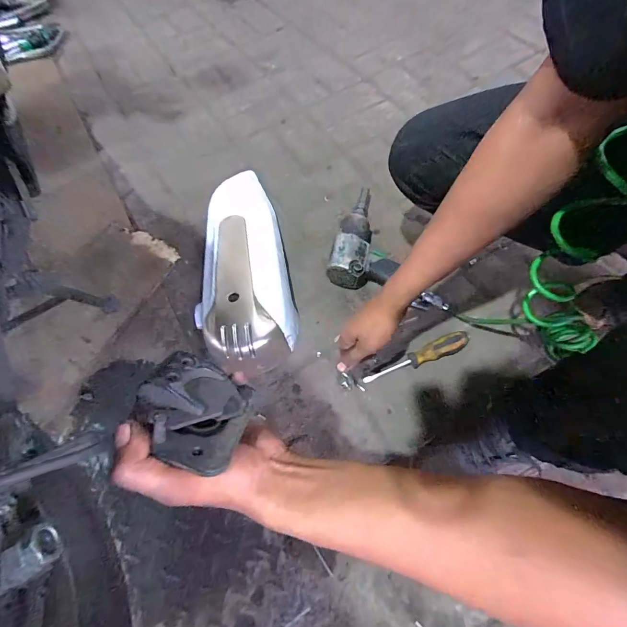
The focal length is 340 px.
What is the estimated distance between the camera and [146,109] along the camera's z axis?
3.314 feet

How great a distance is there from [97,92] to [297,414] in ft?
3.684

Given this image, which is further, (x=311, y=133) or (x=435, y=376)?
(x=311, y=133)

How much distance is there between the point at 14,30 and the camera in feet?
3.842

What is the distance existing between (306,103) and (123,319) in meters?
0.747

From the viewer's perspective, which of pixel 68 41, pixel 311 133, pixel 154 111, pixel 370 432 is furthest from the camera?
pixel 68 41

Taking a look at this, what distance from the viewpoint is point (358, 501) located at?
24.1 cm

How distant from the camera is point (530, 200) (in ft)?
1.154

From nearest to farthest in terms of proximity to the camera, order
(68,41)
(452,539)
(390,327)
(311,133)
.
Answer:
1. (452,539)
2. (390,327)
3. (311,133)
4. (68,41)

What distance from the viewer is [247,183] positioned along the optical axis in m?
0.801

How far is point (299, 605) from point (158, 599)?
0.188 m

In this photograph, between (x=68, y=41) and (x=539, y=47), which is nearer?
(x=539, y=47)

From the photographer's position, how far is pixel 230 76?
3.420 feet

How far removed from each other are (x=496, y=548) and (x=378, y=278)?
1.665 feet

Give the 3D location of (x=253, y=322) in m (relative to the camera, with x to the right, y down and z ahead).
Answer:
(-0.107, 0.017, 0.603)

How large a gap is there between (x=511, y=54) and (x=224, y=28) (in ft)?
2.907

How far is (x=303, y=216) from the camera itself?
0.773 m

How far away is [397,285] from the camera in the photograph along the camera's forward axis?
0.433 meters

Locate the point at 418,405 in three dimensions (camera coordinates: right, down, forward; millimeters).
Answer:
(177, 155, 573)

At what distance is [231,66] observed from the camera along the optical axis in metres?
1.052

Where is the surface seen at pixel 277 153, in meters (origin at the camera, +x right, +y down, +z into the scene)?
(-0.090, -0.400, 0.849)

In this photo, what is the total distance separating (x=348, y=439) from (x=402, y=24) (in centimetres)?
125.6

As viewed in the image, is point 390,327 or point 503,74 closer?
point 390,327
